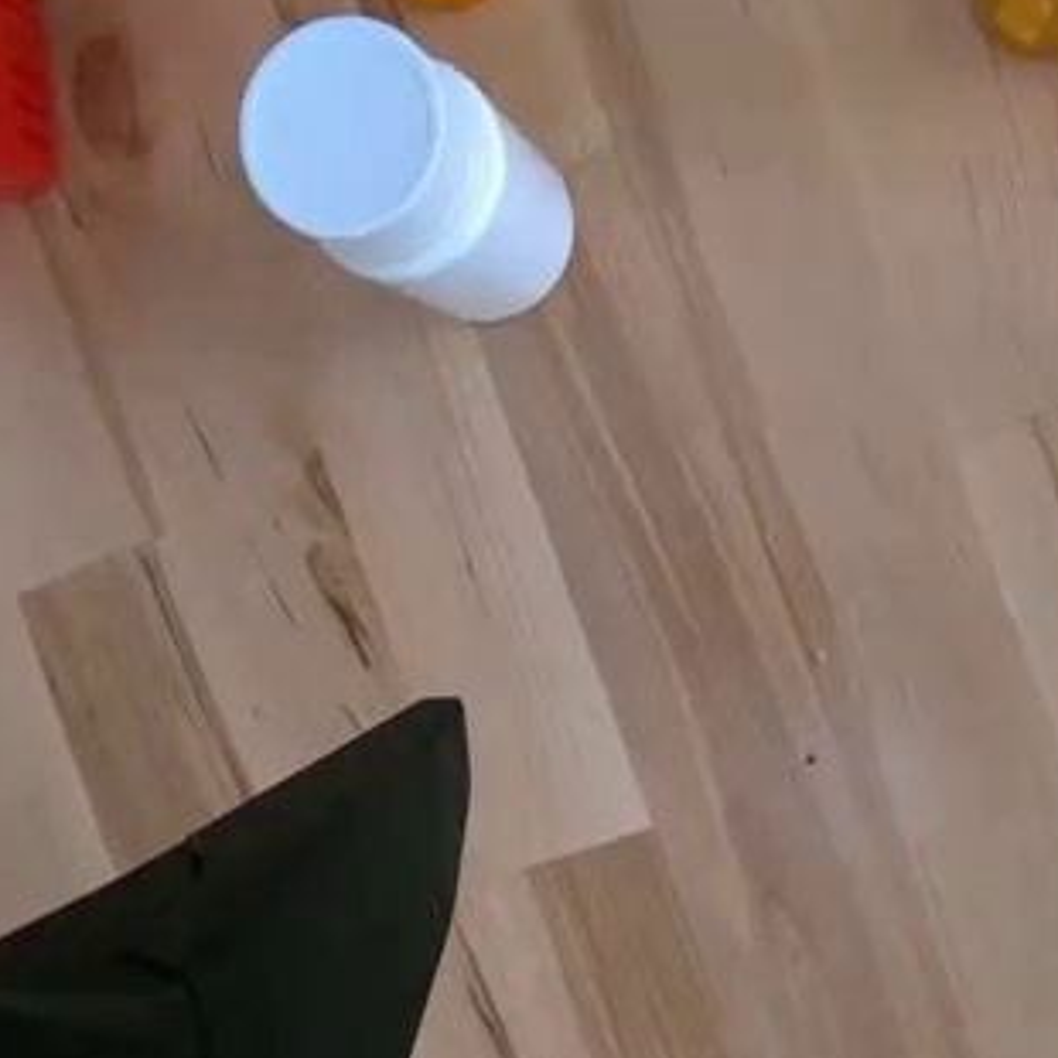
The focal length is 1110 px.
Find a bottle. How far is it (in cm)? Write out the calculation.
Pixel: (387, 158)
Edges: (346, 264), (469, 84)
Apparent size = sqrt((469 - 346)**2 + (264 - 84)**2) = 218 px
True size ~ 3.6 cm
Depth = focal length * true size / apparent size = 1110 * 3.6 / 218 = 18.3 cm
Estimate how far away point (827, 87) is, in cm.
23.2
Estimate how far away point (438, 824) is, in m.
0.094
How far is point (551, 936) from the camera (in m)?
0.250
